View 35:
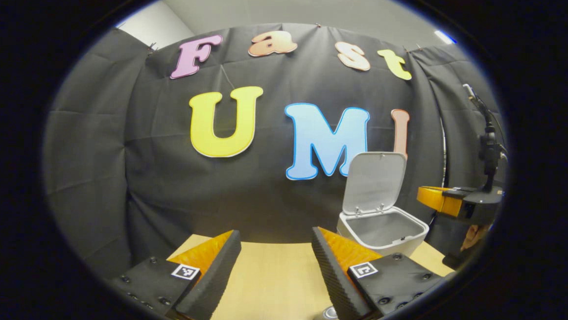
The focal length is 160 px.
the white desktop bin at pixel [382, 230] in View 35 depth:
42.3 cm.
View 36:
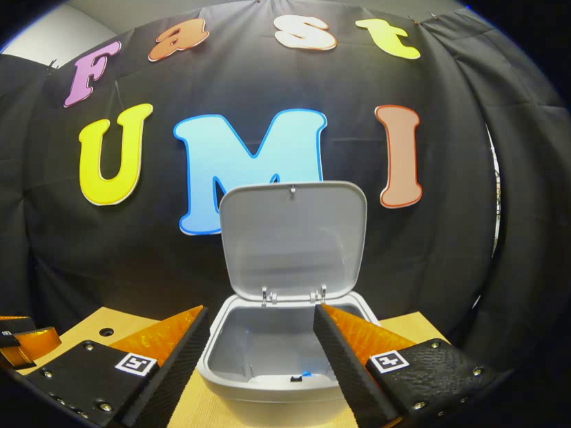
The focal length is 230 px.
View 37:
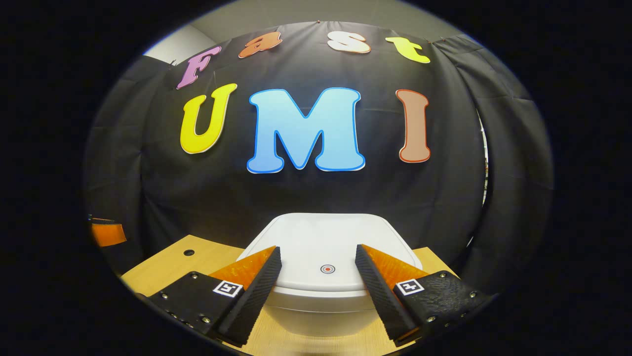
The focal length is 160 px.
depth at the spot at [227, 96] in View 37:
40.9 cm.
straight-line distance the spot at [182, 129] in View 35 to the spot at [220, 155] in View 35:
24.1 cm.
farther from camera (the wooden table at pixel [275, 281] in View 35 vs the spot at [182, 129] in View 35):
The spot at [182, 129] in View 35.
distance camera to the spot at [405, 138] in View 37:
42.1 cm.
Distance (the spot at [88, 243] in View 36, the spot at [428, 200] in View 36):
96.9 cm.
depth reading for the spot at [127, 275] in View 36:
47.8 cm.
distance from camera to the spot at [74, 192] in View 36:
41.9 cm.
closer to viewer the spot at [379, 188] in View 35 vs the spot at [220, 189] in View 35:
The spot at [379, 188] in View 35.
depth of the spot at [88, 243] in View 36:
44.8 cm.
